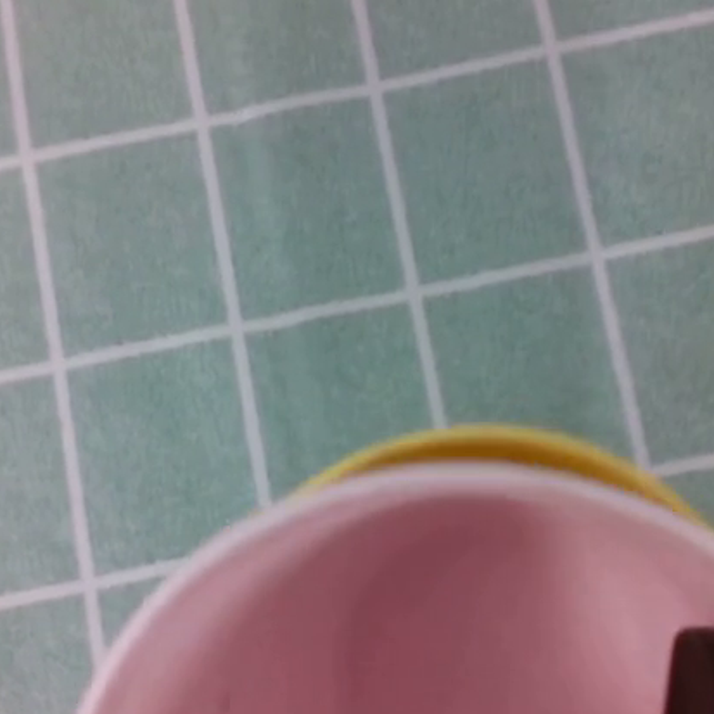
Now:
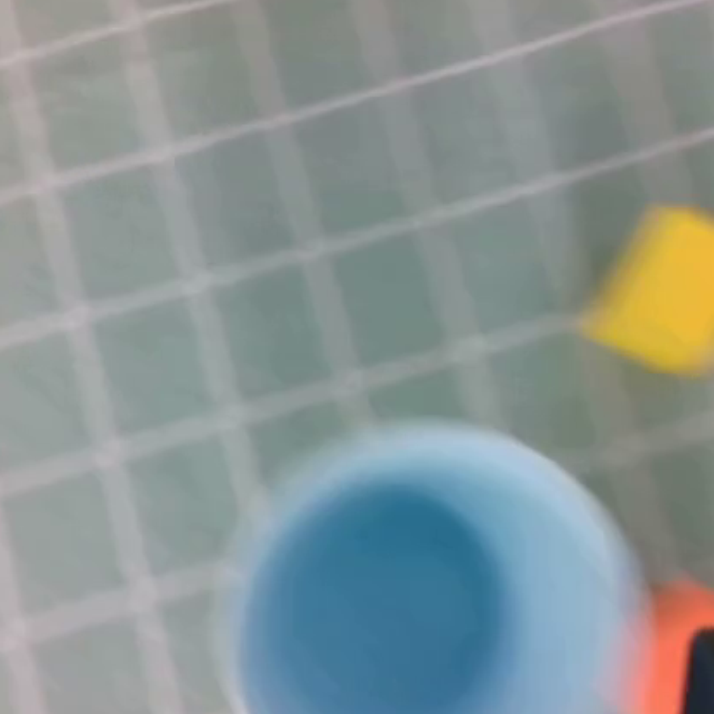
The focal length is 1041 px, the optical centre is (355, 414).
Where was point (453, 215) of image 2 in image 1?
[622, 49]
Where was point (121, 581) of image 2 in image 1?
[70, 559]
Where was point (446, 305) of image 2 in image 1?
[597, 187]
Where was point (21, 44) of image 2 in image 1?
out of view
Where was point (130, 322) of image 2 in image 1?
[121, 180]
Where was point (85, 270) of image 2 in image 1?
[64, 100]
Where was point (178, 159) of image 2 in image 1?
out of view
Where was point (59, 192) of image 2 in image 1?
out of view
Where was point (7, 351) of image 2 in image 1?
out of view
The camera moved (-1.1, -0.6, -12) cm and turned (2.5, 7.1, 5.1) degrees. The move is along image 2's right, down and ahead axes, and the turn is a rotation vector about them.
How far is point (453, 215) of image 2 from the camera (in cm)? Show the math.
Match in image 1: (622, 49)
Lens distortion: small
Corrected for the turn = (622, 49) rotated by (-2.5, -7.1, -5.1) degrees = (455, 91)
Shift in y = 91 - 215 = -124 px
Pixels from centre = 91 - 414 = -323 px
Depth = (focal length × move down - pixels from centre × move ahead) / shift = (1041 × (-0.6) - (-323) × (-12)) / (-124) = (-624.6 - 3876) / (-124) = -4500.6 / (-124) = 36.3 cm
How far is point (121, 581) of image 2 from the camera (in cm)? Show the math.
Match in image 1: (70, 559)
Lens distortion: small
Corrected for the turn = (70, 559) rotated by (-2.5, -7.1, -5.1) degrees = (-60, 645)
Shift in x = -60 - 121 = -181 px
Pixels from centre = -60 - 355 = -415 px
Depth = (focal length × move right - pixels from centre × move ahead) / shift = (1041 × (-1.1) - (-415) × (-12)) / (-181) = (-1145.1 - 4980) / (-181) = -6125.1 / (-181) = 33.8 cm
